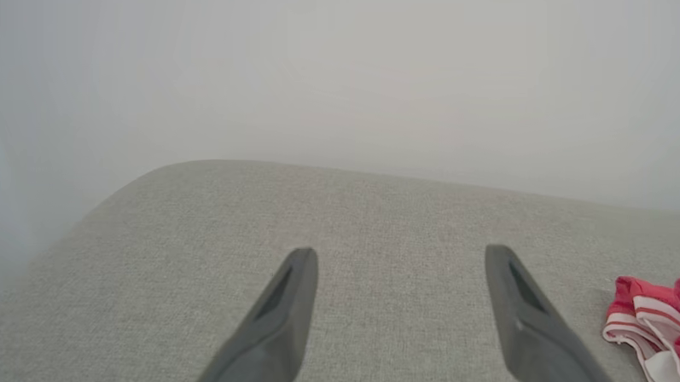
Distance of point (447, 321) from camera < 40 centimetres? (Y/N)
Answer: Y
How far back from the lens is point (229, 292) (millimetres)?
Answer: 302
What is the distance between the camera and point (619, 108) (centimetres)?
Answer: 54.0
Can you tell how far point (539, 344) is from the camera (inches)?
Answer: 2.9
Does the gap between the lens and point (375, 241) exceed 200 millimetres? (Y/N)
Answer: Y
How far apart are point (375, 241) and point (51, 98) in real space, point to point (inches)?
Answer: 22.2
